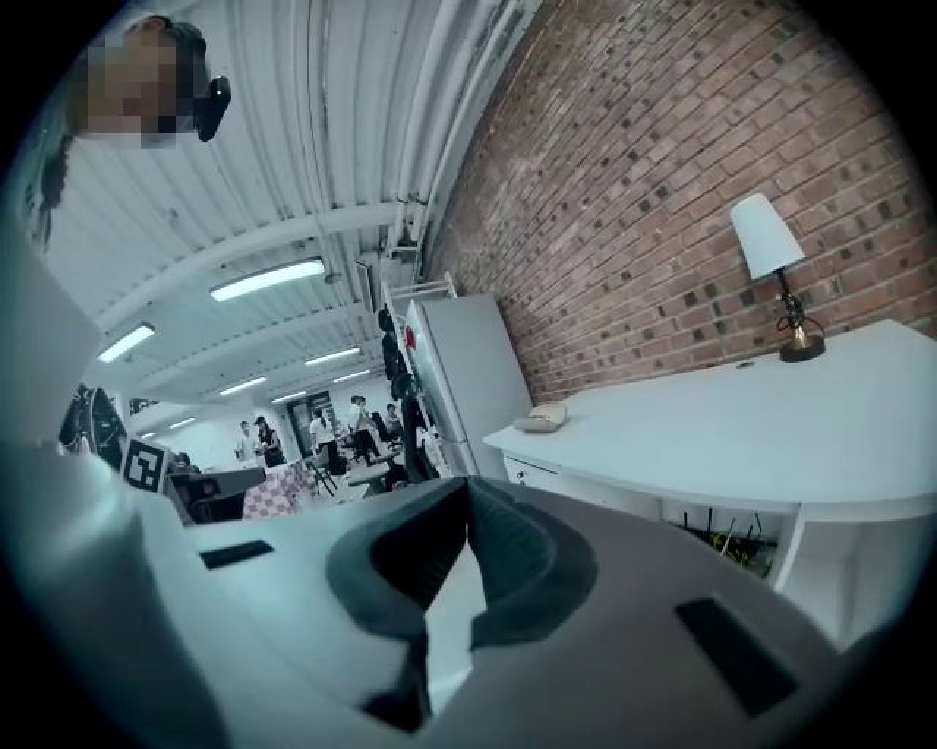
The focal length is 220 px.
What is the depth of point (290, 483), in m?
1.361
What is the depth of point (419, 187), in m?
1.482
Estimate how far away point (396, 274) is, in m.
2.486
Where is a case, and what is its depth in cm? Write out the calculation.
Position in the image: (545, 420)
Edge pixels: (524, 417), (567, 417)
Apparent size = 567 - 524 = 43 px
True size ~ 12.9 cm
Depth = focal length * true size / apparent size = 220 * 12.9 / 43 = 66.0 cm
